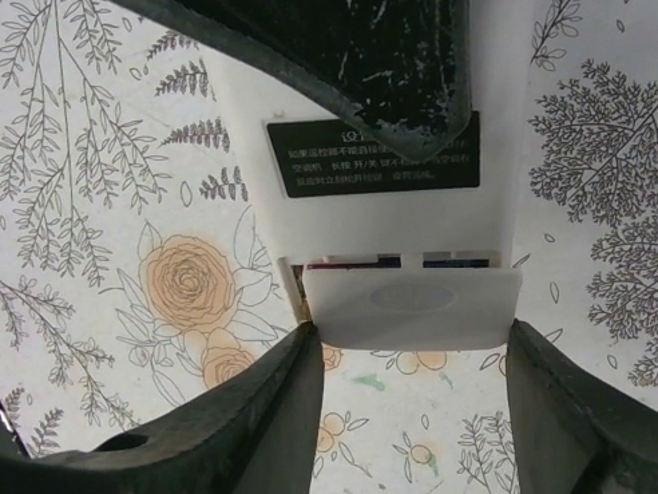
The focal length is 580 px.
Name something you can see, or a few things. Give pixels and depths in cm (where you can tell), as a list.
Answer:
- black label [373,157]
- white battery cover [409,309]: 13.4 cm

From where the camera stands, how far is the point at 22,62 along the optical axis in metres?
0.238

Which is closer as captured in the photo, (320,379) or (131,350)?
(320,379)

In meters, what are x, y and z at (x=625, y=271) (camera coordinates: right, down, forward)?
(0.101, 0.008, 0.184)

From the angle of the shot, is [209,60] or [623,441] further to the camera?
[209,60]

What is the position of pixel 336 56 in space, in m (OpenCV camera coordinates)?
(0.001, -0.026, 0.081)

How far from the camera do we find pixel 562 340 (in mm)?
196

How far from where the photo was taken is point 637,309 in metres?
0.185

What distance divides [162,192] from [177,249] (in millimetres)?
23

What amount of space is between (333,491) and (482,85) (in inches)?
7.74

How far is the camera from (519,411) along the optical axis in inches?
4.62

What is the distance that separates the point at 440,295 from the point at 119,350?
17.1 centimetres

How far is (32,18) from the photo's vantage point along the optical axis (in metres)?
0.232

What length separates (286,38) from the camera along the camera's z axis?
0.262 feet

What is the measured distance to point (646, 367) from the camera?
0.188 metres

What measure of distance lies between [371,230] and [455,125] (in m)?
0.035

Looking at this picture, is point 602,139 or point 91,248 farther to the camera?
point 91,248

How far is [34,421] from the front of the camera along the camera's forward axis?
278 mm
